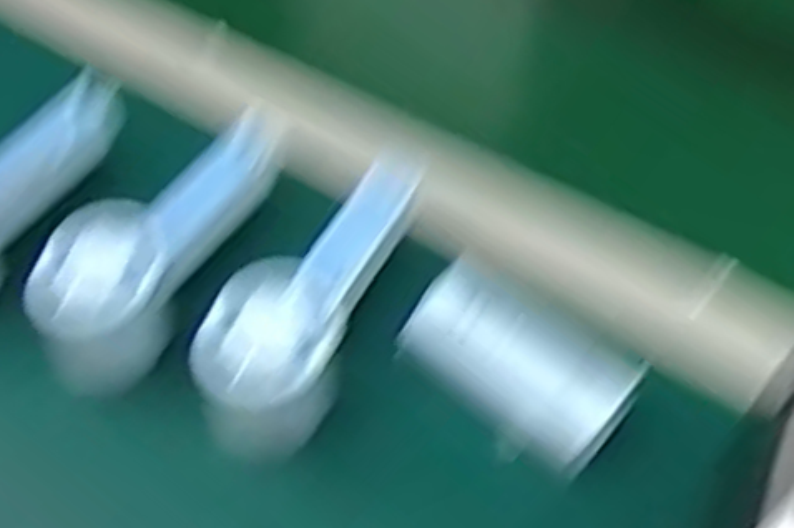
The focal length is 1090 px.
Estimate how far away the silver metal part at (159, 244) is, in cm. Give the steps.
Endpoints: (253, 113), (70, 390)
Actual span ≈ 16.3 cm
Span in pixels = sqrt((253 - 70)^2 + (390 - 113)^2) = 332 px
Distance = focal length * actual span / span in pixels = 1090 * 16.3 / 332 = 53.5 cm
